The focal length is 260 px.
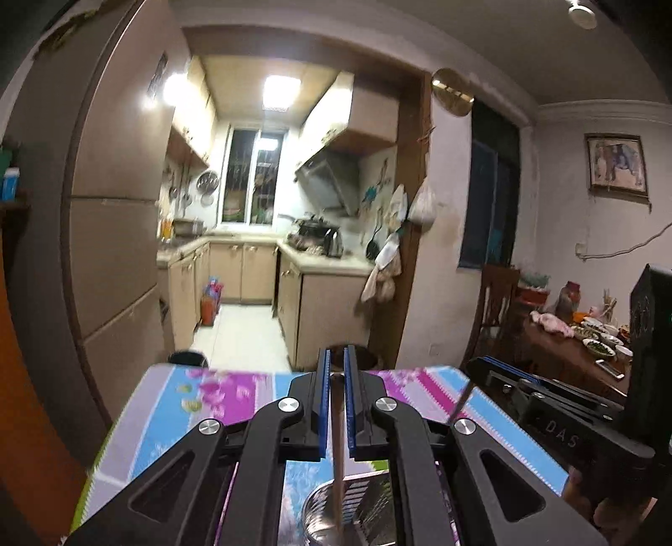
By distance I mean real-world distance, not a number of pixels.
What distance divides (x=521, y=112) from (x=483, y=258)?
146.3 centimetres

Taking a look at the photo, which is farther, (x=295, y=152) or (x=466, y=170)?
(x=295, y=152)

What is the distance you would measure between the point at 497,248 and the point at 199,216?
10.637 feet

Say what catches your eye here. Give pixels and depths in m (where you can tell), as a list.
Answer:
- thin pale stick-like utensil [338, 454]
- shiny metal container [324, 517]
- narrow kitchen [252, 273]: 2.833 m
- wooden chair [498, 303]: 1.702 m

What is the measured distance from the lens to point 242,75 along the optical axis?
160.8 cm

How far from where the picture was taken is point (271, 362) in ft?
6.121

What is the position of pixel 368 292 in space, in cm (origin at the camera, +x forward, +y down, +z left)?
(155.1, 3.5, -19.8)

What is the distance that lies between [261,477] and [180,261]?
1.784 meters

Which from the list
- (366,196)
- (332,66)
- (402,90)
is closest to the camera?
(332,66)

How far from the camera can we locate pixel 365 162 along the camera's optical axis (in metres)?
1.999

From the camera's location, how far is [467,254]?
163.5 cm

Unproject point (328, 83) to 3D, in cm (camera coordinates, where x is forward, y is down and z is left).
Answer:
(178.9, -181.0, 5.8)

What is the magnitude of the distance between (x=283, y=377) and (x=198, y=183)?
3.064 meters

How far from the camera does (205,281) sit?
7.890 ft

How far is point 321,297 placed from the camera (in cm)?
160.5

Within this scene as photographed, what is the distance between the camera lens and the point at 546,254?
1.658 metres

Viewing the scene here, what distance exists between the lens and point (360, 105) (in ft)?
4.409

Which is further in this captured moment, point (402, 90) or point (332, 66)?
point (402, 90)
